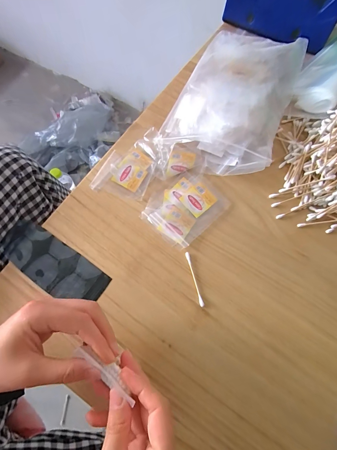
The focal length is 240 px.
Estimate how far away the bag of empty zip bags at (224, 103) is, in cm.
38.9
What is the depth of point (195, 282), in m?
0.310
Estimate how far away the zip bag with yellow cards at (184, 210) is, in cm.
34.5
